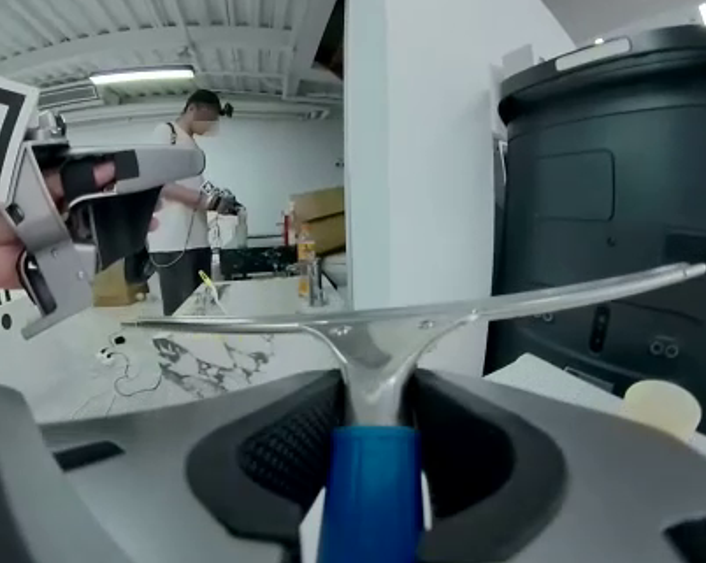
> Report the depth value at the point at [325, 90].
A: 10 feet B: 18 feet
A: 10 feet
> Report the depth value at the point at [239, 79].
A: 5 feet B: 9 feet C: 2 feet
B: 9 feet
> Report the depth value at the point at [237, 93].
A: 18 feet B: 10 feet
B: 10 feet
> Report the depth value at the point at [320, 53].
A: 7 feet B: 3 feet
A: 7 feet
